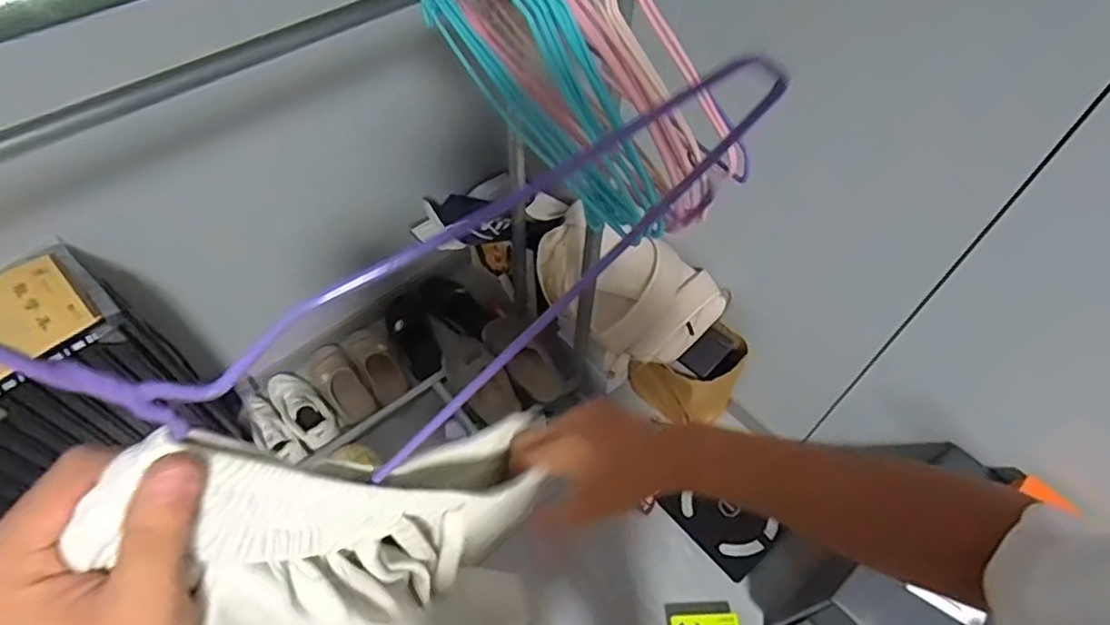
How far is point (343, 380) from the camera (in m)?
1.685
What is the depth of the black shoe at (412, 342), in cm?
182.4
